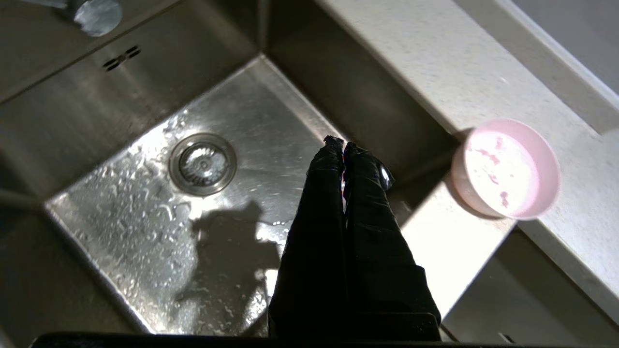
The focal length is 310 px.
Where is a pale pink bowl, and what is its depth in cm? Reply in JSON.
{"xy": [506, 170], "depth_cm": 37.4}
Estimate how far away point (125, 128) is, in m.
0.483
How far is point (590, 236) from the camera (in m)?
0.410
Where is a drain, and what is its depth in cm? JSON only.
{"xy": [203, 158], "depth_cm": 54.9}
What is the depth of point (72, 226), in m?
0.479
